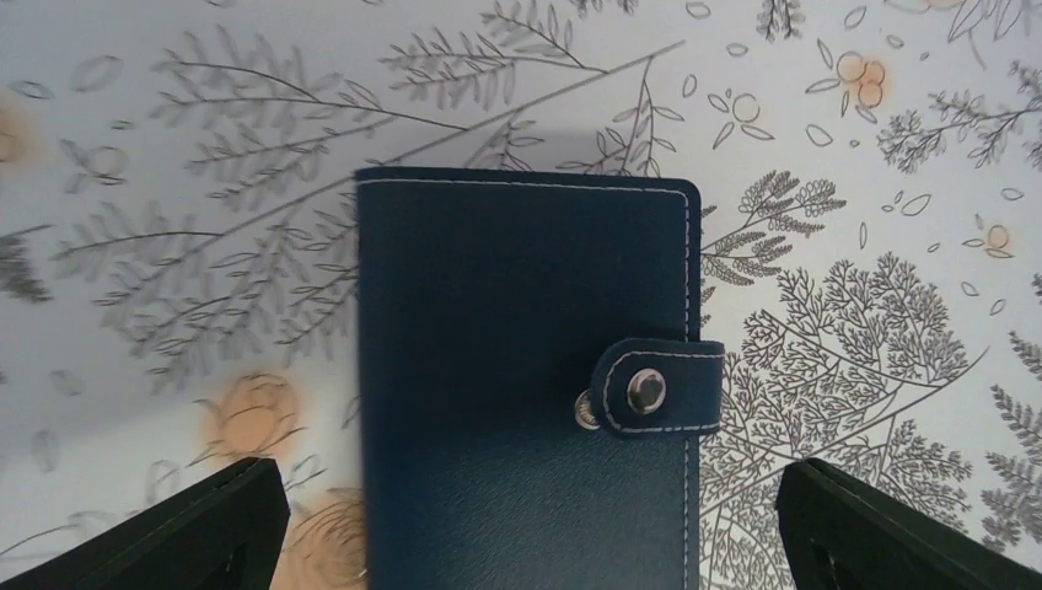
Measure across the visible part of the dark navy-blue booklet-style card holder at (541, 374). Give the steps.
True size ≈ 8.0 cm
Opposite edges: (360, 378), (720, 378)
Size in the image = 720 - 360 = 360 px
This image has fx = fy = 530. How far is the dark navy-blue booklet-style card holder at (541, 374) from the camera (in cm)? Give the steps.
Depth = focal length · true size / size in the image = 530 · 8.0 / 360 = 11.8 cm
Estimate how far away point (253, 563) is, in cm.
8.5
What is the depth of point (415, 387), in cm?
11.3
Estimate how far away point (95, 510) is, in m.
0.12
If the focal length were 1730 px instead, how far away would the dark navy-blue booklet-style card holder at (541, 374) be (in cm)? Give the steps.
Depth = focal length · true size / size in the image = 1730 · 8.0 / 360 = 38.4 cm
